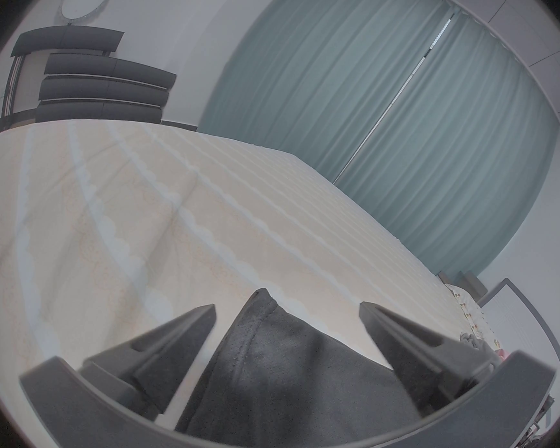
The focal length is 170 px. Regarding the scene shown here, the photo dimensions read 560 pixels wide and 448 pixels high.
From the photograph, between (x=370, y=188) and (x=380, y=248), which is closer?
(x=380, y=248)

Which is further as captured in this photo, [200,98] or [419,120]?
[200,98]

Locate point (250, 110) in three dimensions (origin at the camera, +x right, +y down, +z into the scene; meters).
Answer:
(-0.296, -1.119, 1.451)

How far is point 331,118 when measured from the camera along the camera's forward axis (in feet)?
3.895

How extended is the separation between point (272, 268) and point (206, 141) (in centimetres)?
38.3

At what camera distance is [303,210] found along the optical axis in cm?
35.0

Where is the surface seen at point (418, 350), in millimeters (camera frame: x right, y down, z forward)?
(53, 49, 42)

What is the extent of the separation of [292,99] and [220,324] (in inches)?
65.08

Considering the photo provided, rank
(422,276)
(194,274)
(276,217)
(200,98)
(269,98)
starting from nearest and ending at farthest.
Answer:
1. (194,274)
2. (276,217)
3. (422,276)
4. (269,98)
5. (200,98)

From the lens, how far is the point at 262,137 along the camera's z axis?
1469 mm

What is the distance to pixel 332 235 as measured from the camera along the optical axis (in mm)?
336

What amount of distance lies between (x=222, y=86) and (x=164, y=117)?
727 millimetres

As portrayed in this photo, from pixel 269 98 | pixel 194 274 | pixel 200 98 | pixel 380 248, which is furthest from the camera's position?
pixel 200 98

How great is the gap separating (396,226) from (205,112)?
236.2 cm

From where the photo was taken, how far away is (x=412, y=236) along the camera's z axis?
1.165m

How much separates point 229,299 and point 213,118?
6.955ft

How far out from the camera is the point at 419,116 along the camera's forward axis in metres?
0.894

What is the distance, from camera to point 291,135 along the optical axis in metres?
1.354

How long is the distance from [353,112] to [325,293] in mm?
1440

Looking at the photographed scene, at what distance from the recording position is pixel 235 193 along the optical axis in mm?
253

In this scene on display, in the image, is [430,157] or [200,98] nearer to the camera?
[430,157]

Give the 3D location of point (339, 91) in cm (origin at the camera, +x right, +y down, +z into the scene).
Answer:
(47.1, -108.9, 110.2)

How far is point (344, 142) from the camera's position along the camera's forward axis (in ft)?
3.933
